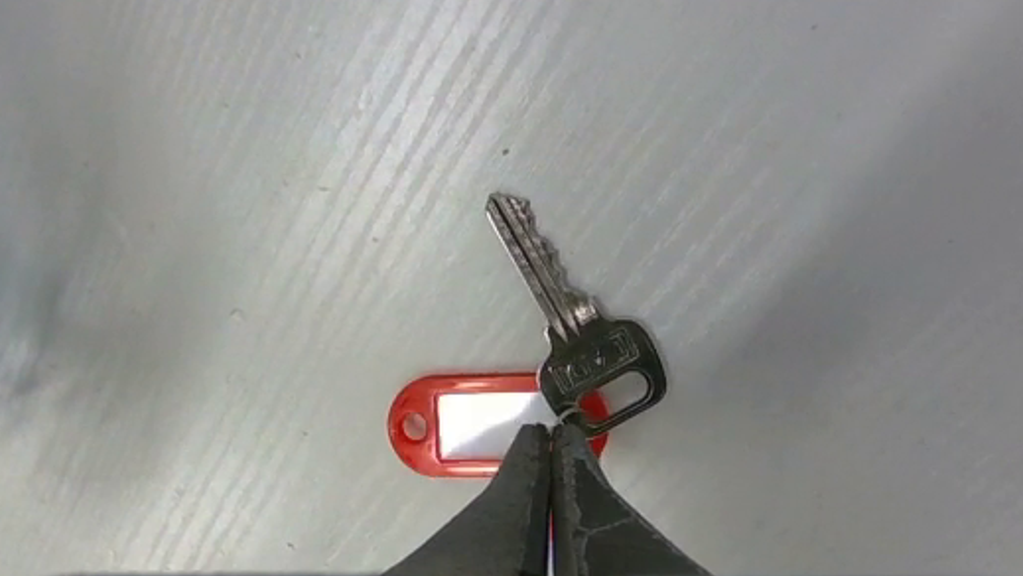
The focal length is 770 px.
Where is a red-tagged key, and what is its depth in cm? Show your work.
Location: (454, 427)
Edges: (472, 375), (472, 476)
Span in the image = 476 - 375 = 101 px
True span ≈ 2.3 cm
Depth = focal length × true span / span in the image = 770 × 2.3 / 101 = 17.5 cm
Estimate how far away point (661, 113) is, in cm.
14.1
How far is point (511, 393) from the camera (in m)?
0.163
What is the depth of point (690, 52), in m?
0.137
